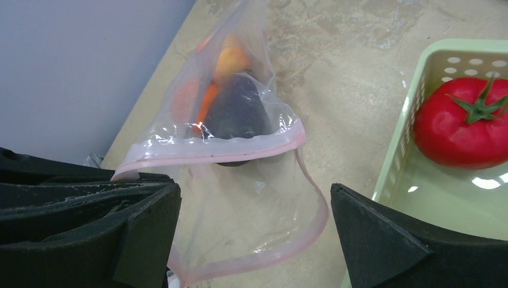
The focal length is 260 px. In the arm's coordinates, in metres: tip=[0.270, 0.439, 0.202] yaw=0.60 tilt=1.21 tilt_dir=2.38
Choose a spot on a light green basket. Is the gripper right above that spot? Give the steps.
Light green basket: at (456, 58)
Where the gripper would land: (331, 217)
Offset right in the picture ~ 0.131 m
Offset up in the picture ~ 0.116 m
Picture right, in the arm's axes = (cos(yaw), sin(yaw)) = (cos(0.60), sin(0.60)) = (0.825, 0.565)
Picture up, in the arm's axes = (-sin(yaw), cos(yaw)) = (-0.565, 0.825)
Move = offset right * picture right + offset up * picture up = 0.131 * (0.825, 0.565) + 0.116 * (-0.565, 0.825) = (0.043, 0.170) m
New position = tip + move = (0.270, 0.439) + (0.043, 0.170) = (0.313, 0.609) m
Length of the move = sqrt(0.043**2 + 0.170**2) = 0.175 m
Lined up (within 0.02 m)? 0.175 >= 0.02, so no
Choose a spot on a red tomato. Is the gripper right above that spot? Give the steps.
Red tomato: at (460, 120)
Where the gripper would land: (331, 217)
Offset right in the picture ~ 0.125 m
Offset up in the picture ~ 0.064 m
Picture right, in the arm's axes = (cos(yaw), sin(yaw)) = (cos(0.60), sin(0.60)) = (0.825, 0.565)
Picture up, in the arm's axes = (-sin(yaw), cos(yaw)) = (-0.565, 0.825)
Move = offset right * picture right + offset up * picture up = 0.125 * (0.825, 0.565) + 0.064 * (-0.565, 0.825) = (0.067, 0.123) m
New position = tip + move = (0.270, 0.439) + (0.067, 0.123) = (0.337, 0.562) m
Length of the move = sqrt(0.067**2 + 0.123**2) = 0.140 m
Lined up (within 0.02 m)? 0.140 >= 0.02, so no
